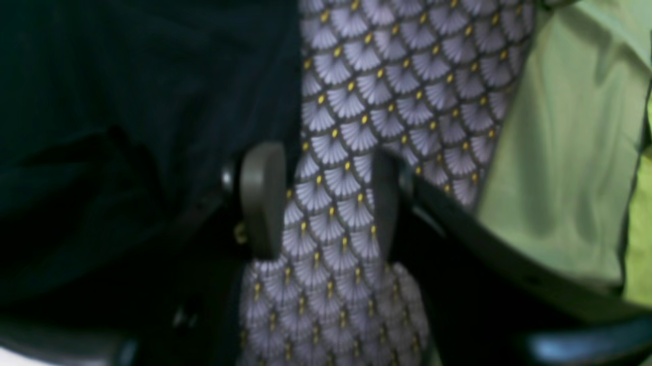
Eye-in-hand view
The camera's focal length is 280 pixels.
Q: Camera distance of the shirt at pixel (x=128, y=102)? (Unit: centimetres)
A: Approx. 19.2cm.
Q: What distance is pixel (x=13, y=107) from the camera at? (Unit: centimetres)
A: Approx. 17.7cm.
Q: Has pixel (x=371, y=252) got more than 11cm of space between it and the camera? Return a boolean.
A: True
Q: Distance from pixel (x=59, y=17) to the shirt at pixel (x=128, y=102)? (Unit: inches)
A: Approx. 2.6in.
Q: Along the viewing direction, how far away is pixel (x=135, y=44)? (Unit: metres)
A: Approx. 0.191m.
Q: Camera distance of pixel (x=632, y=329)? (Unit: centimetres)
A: Approx. 4.0cm.
